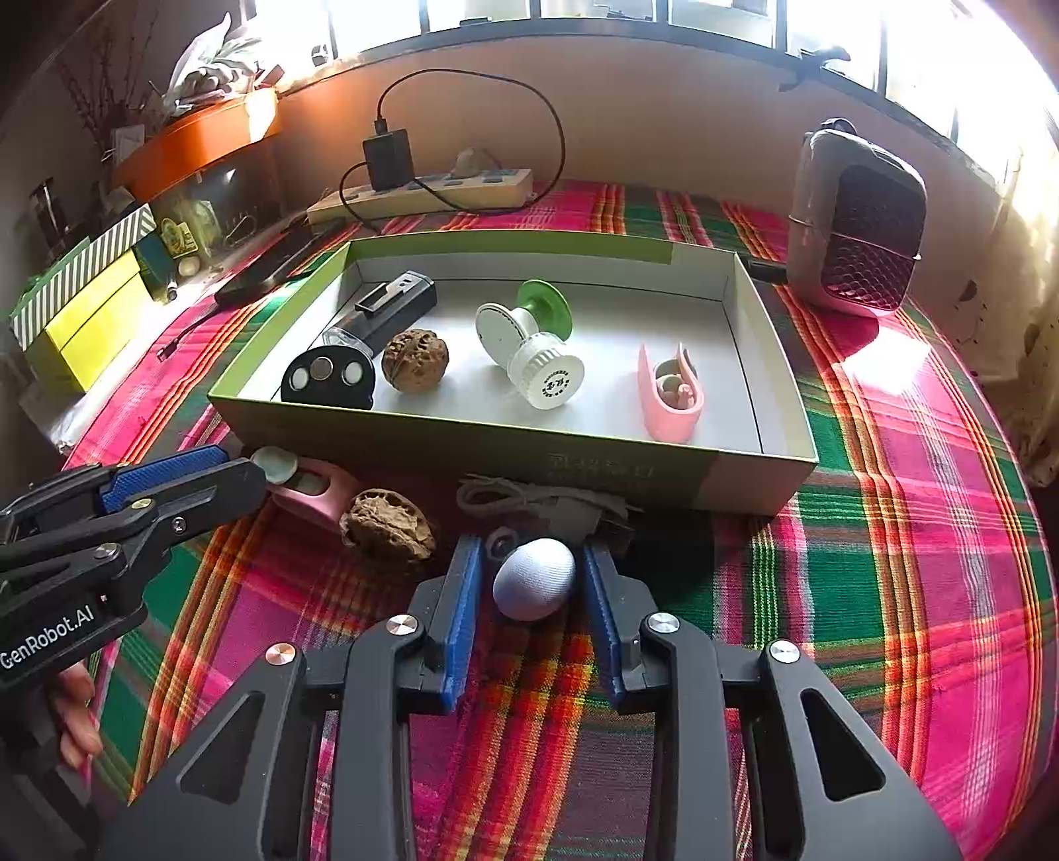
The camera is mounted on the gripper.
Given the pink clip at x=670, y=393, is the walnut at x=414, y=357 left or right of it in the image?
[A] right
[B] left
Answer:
[B]
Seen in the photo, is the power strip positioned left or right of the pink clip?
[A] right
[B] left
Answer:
[B]
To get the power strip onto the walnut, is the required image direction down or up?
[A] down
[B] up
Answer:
[A]
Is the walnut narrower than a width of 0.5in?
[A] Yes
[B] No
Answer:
[B]
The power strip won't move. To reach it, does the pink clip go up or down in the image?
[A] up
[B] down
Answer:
[A]
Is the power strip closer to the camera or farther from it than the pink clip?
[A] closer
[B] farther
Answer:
[B]
